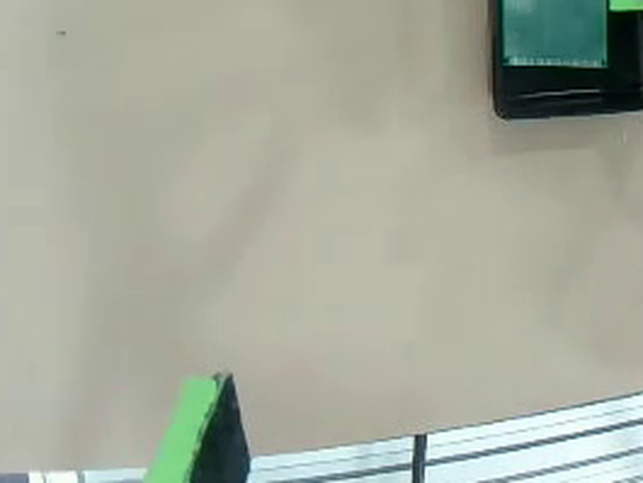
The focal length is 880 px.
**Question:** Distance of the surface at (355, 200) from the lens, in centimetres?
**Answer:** Depth: 55.5 cm.

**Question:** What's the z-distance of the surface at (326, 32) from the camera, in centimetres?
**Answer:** I'd say 53.6 cm.

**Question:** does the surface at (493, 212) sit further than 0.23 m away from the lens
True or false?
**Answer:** True

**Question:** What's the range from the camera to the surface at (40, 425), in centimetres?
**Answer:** Roughly 53.9 cm from the viewpoint.

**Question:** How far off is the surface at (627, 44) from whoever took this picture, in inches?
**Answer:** Roughly 22.5 in from the viewpoint.

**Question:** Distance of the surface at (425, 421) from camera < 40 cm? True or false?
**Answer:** False

